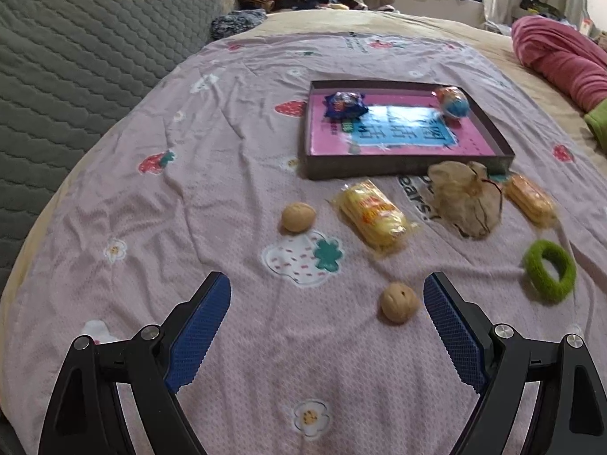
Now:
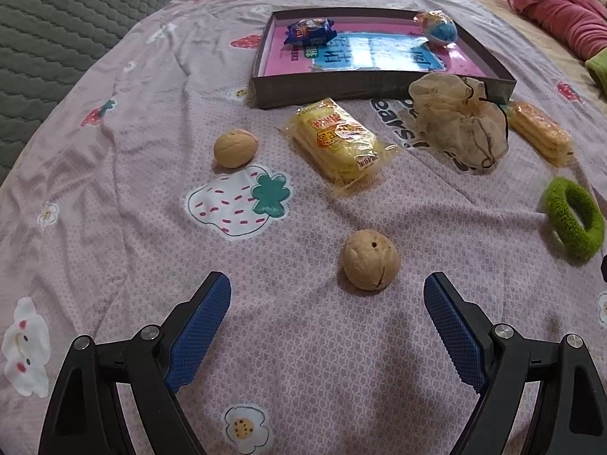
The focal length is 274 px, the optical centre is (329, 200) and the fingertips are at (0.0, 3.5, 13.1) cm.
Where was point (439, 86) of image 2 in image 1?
[451, 173]
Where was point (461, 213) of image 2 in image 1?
[461, 271]
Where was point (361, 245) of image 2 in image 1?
[395, 293]
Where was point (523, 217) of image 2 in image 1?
[506, 272]
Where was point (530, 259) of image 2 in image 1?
[509, 302]
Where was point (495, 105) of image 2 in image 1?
[493, 183]
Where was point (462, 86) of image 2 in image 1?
[468, 172]
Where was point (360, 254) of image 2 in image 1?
[394, 300]
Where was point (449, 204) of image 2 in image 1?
[453, 264]
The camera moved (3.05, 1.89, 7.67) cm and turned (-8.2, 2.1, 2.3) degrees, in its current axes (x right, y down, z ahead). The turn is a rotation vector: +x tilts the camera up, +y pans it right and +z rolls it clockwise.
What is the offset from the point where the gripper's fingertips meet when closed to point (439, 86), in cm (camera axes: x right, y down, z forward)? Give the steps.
Same point in image 1: (451, 173)
Lens distortion: too large to triangulate
Estimated depth ≈ 19.8 cm
Right of the camera ≈ 9.0 cm
Down from the camera ≈ -9.4 cm
From the fingertips = (right, down, depth) - fingertips = (9.0, -9.4, 19.8) - (0.0, 3.5, 13.1) = (9.0, -12.9, 6.7) cm
Between the fingers? no
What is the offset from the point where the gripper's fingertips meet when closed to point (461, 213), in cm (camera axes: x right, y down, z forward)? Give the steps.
Same point in image 1: (461, 271)
Lens distortion: too large to triangulate
Estimated depth ≈ 16.6 cm
Right of the camera ≈ 8.7 cm
Down from the camera ≈ 0.8 cm
From the fingertips = (right, down, depth) - fingertips = (8.7, 0.8, 16.6) - (0.0, 3.5, 13.1) = (8.7, -2.7, 3.5) cm
Between the fingers? no
